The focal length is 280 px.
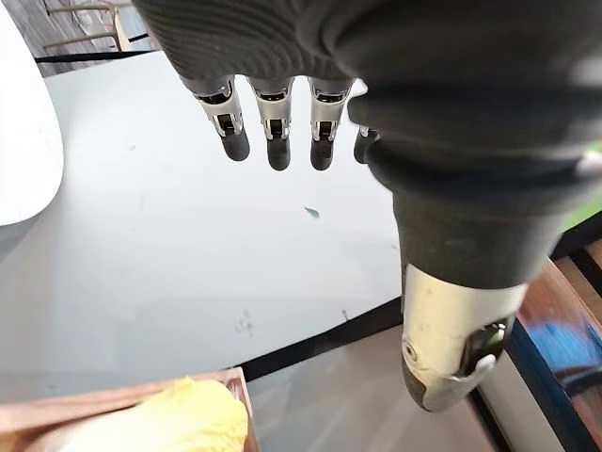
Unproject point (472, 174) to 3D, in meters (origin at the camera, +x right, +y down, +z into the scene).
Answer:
(0.034, -0.012, 0.059)

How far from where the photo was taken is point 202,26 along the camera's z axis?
0.070 metres

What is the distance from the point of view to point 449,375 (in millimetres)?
97

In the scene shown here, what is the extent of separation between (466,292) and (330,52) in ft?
0.225

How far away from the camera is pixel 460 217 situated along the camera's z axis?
0.065 meters

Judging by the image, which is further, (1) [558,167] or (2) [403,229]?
(2) [403,229]

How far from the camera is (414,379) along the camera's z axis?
0.350 ft

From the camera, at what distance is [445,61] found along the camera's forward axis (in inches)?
1.94

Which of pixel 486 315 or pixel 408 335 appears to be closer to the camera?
pixel 486 315

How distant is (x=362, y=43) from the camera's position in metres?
0.055

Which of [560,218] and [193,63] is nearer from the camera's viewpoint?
[560,218]

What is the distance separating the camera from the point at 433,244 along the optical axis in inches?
2.90

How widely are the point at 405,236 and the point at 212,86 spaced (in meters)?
0.086

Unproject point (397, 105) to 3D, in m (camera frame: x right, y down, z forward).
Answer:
(0.018, -0.026, 0.058)

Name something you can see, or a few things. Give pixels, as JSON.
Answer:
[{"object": "cabbage", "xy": [180, 418]}]

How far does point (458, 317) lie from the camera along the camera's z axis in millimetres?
82
